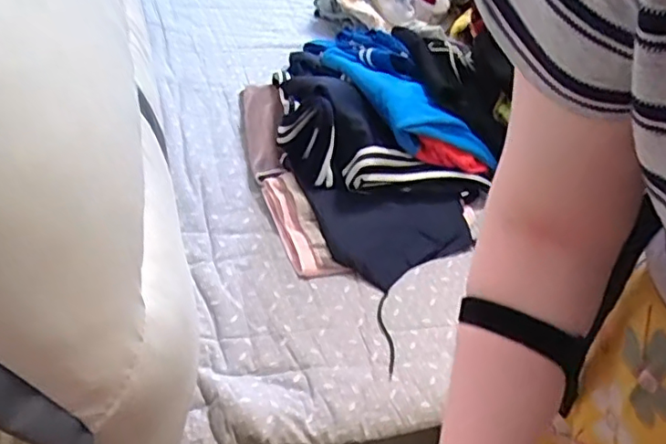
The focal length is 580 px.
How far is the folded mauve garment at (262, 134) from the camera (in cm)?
113.7
